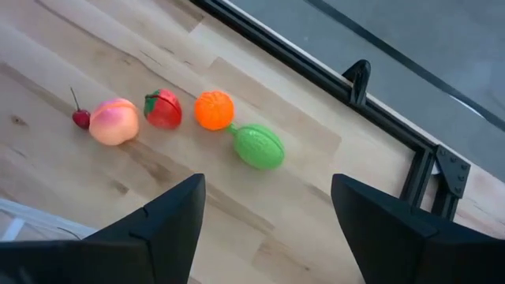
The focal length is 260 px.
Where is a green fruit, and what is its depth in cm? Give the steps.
Pixel: (258, 146)
Opposite edges: (235, 149), (282, 144)
Size in pixels = √((282 - 235)² + (149 - 144)²) = 47 px
Actual size ≈ 5.9 cm
Distance = focal length × actual size / size in pixels = 260 × 5.9 / 47 = 32.6 cm
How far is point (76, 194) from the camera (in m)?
0.295
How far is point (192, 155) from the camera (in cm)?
33.5
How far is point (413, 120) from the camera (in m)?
1.617
